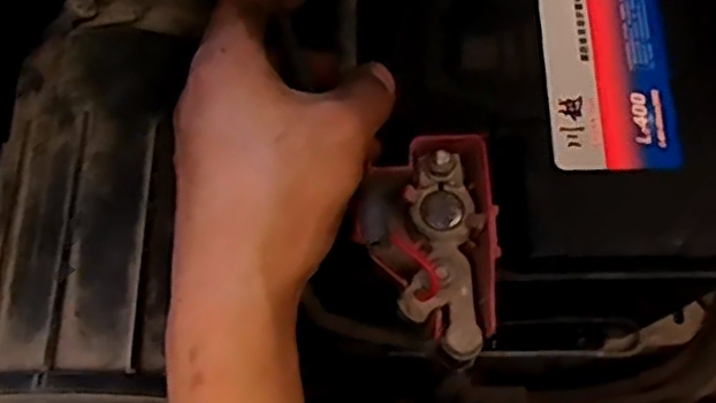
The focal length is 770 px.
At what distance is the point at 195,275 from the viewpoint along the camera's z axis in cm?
22.6

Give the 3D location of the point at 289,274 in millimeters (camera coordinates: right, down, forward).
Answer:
(-20, 22, 226)

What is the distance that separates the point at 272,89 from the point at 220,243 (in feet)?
0.186

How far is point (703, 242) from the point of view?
29.2cm

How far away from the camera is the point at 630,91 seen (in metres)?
0.314

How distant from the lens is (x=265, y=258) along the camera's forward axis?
0.733 feet

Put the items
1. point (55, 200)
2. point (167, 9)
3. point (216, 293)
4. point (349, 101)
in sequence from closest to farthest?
point (216, 293) → point (349, 101) → point (55, 200) → point (167, 9)

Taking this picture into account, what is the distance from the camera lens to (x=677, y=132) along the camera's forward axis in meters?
0.309

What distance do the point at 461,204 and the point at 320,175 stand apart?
3.26 inches

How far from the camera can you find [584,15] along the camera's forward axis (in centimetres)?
32.6

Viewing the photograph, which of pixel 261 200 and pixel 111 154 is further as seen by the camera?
pixel 111 154

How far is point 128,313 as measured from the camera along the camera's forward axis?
27.8cm

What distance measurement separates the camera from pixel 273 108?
245 mm

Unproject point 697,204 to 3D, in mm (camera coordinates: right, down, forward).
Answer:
(132, 1, 298)

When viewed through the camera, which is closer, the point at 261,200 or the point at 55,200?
the point at 261,200

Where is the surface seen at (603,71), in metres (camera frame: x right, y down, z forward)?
(0.102, -0.054, 0.318)

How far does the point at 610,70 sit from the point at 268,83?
150 millimetres

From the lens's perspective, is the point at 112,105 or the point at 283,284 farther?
the point at 112,105

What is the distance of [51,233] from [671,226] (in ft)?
0.772

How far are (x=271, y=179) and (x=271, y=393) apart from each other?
2.48 inches

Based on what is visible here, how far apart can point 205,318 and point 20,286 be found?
0.350ft

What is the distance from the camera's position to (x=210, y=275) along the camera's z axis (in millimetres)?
224

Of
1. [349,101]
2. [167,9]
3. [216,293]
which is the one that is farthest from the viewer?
[167,9]
